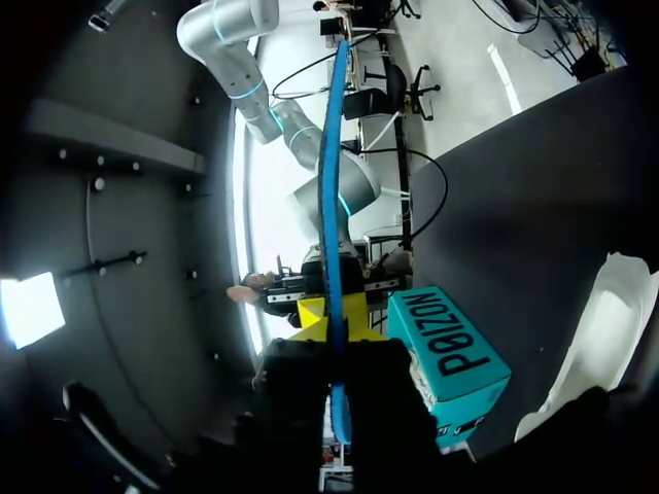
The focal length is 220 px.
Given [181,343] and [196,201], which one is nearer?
[181,343]

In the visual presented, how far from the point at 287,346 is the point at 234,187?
3201 millimetres

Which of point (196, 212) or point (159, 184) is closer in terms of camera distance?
point (159, 184)

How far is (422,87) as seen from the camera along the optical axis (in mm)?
1836

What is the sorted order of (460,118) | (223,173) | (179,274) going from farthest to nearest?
(223,173) > (179,274) > (460,118)

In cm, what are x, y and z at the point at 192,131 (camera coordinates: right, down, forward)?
(-219.0, -171.6, 248.9)

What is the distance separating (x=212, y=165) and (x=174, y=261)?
1.510 m

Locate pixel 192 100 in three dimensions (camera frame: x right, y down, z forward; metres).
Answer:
(-2.212, -2.214, 2.281)

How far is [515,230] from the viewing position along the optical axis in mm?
266

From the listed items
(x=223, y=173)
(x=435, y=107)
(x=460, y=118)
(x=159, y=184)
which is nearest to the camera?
(x=460, y=118)

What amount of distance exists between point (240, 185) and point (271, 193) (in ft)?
1.598

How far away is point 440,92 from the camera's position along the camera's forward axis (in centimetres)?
152.1

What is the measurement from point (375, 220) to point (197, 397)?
3731mm

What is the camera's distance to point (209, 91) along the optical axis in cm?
250.8

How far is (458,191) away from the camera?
0.458m

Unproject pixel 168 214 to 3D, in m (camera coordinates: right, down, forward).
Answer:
(-2.183, -0.368, 2.231)

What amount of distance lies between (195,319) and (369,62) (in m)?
4.777

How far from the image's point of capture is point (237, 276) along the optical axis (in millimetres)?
2980

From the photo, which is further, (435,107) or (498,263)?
(435,107)

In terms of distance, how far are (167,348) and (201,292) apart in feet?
3.605

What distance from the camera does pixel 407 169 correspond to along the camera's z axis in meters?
3.027

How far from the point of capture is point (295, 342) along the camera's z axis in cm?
8.2

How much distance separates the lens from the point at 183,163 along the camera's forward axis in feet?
7.011
